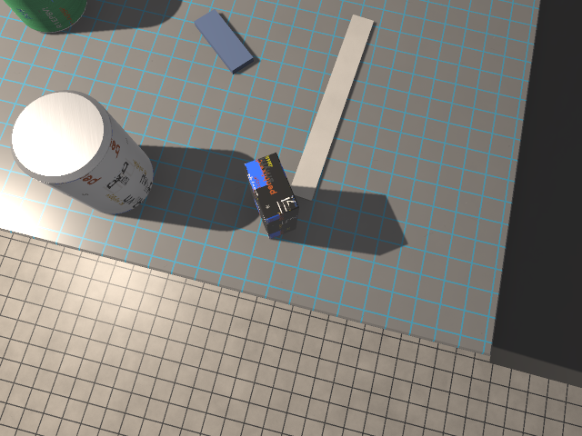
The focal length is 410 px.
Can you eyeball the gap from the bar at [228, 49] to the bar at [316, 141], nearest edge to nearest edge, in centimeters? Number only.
8.3

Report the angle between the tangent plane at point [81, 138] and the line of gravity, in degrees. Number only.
90

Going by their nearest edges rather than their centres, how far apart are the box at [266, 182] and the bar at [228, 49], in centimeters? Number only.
13.1

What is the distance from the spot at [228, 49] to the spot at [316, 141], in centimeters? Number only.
13.6

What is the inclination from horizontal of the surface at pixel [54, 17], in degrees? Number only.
90

